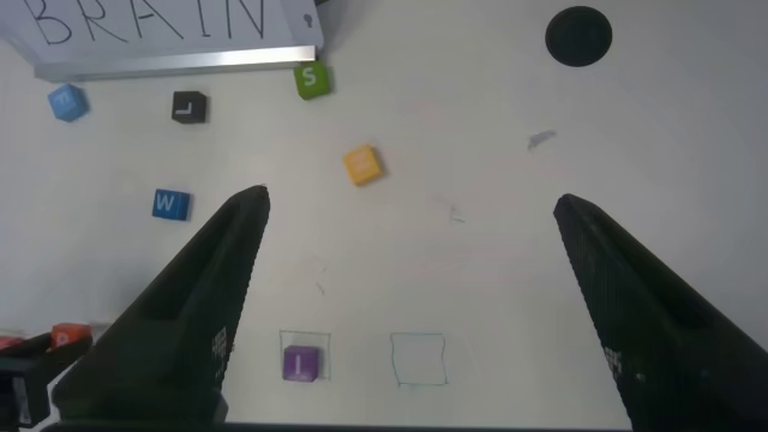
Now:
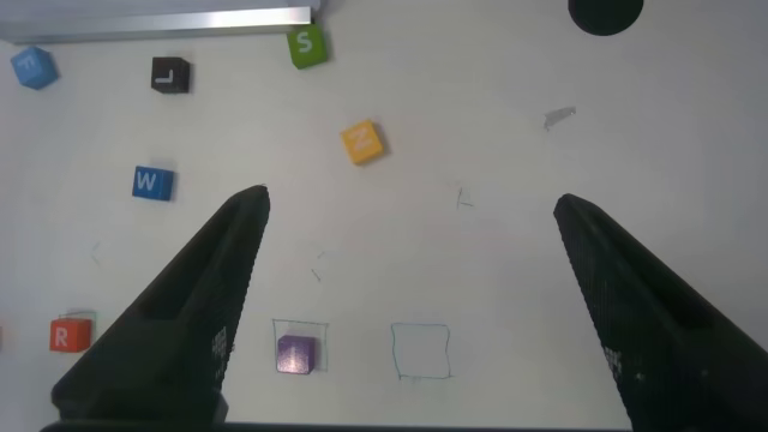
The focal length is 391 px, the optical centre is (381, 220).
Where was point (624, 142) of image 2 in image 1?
[602, 161]
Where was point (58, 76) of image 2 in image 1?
[88, 109]
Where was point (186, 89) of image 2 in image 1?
[203, 119]
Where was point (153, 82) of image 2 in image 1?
[173, 113]
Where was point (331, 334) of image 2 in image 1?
[334, 343]
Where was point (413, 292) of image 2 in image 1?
[410, 302]
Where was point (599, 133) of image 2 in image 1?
[578, 153]
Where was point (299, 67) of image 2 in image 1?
[304, 98]
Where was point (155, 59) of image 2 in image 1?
[176, 93]
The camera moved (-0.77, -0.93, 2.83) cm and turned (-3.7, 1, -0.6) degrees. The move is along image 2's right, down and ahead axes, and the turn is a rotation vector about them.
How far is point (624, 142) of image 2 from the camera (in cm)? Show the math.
Match in image 1: (602, 161)
Lens distortion: small
Without the rotation = (602, 161) rotated by (3.7, -1, 0.6) degrees = (596, 138)
Disparity in x = 596 - 624 = -28 px
Pixels from centre = 596 - 381 = 215 px
Depth = (focal length × move right - pixels from centre × move ahead) / disparity = (391 × (-0.77) - 215 × 2.83) / (-28) = (-301.07 - 608.45) / (-28) = -909.52 / (-28) = 32.5 cm
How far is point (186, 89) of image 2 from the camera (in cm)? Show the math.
Match in image 1: (203, 119)
Lens distortion: small
Without the rotation = (203, 119) rotated by (3.7, -1, 0.6) degrees = (192, 89)
Disparity in x = 192 - 186 = 6 px, too small to triangulate
Depth ≈ 37.0 cm
